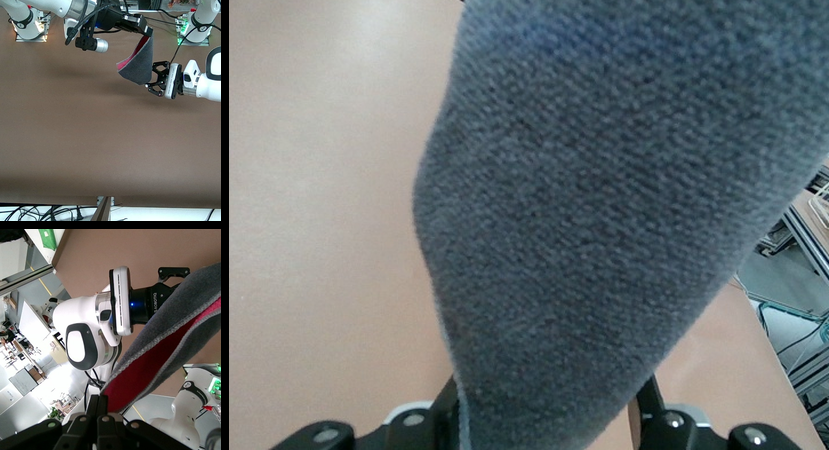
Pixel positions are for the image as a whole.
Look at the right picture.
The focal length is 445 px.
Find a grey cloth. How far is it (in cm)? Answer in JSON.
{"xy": [639, 183], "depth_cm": 8.5}
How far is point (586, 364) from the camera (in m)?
0.102
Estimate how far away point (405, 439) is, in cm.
10.6
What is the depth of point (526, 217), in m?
0.093
